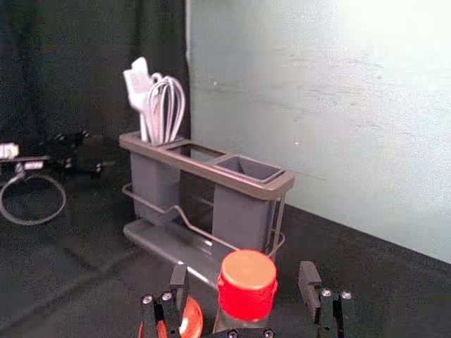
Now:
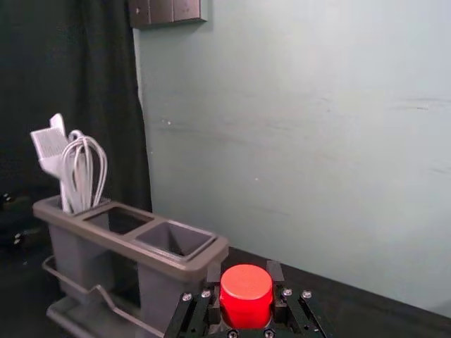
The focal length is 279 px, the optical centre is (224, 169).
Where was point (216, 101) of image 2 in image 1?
[264, 63]
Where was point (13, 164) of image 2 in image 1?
[73, 112]
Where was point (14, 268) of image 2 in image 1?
[88, 197]
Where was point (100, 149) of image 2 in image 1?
[181, 90]
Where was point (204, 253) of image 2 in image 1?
[277, 180]
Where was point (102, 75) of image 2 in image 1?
[154, 32]
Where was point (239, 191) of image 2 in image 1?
[278, 154]
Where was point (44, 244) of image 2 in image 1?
[108, 181]
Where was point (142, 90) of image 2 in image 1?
[191, 50]
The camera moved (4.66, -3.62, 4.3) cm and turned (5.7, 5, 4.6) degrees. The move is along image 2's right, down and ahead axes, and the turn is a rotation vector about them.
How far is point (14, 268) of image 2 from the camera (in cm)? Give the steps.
Match in image 1: (88, 197)
Lens distortion: small
Without the rotation = (88, 197) rotated by (-5.7, -5, -4.6) degrees = (58, 240)
Shift in x = 58 - 14 = 44 px
Pixels from centre = 58 - 224 = -166 px
Depth = (focal length * move right - pixels from centre * move ahead) / shift = (279 * 4.66 - (-166) * 4.3) / 44 = (1300.14 - (-713.8)) / 44 = 2013.94 / 44 = 45.8 cm
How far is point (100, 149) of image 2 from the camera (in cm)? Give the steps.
Match in image 1: (181, 90)
Lens distortion: small
Without the rotation = (181, 90) rotated by (-5.7, -5, -4.6) degrees = (152, 123)
Shift in x = 152 - 100 = 52 px
Pixels from centre = 152 - 224 = -72 px
Depth = (focal length * move right - pixels from centre * move ahead) / shift = (279 * 4.66 - (-72) * 4.3) / 52 = (1300.14 - (-309.6)) / 52 = 1609.74 / 52 = 31.0 cm
